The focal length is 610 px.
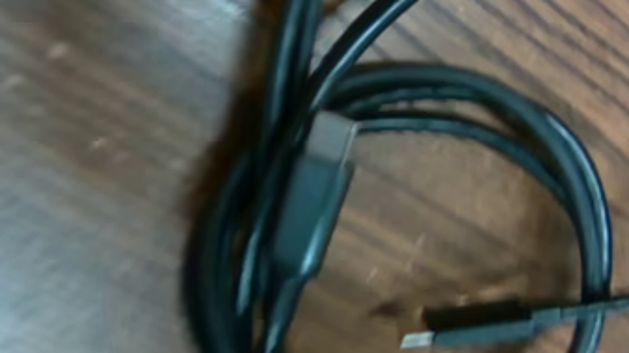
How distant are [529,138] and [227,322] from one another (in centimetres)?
8.4

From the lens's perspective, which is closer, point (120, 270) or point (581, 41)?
point (120, 270)

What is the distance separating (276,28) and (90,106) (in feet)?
0.13

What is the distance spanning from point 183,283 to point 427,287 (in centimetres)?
6.3

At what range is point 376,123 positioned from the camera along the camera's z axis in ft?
0.45

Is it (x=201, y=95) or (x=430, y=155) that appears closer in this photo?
(x=201, y=95)

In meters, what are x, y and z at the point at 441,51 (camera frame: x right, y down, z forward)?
(0.027, -0.027, 0.141)

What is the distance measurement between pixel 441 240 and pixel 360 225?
0.02m

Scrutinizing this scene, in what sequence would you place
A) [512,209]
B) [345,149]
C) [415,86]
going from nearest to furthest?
[345,149] < [415,86] < [512,209]

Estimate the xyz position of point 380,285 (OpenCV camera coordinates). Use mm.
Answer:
(16, 28, 154)

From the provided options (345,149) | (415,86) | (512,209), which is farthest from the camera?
(512,209)

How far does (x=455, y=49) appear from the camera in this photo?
0.14 m

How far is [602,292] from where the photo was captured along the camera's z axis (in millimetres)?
168

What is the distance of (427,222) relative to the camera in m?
0.15

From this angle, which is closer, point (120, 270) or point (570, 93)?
point (120, 270)

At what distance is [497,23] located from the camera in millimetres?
144

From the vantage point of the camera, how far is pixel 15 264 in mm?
123

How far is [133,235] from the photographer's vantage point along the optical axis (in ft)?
0.43

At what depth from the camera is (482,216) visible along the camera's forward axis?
0.16m

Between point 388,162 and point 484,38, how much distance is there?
3.4cm

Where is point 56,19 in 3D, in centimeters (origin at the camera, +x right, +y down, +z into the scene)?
(-4.9, -3.0, 11.3)

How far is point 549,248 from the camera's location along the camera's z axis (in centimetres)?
16.7

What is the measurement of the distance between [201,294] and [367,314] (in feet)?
0.14
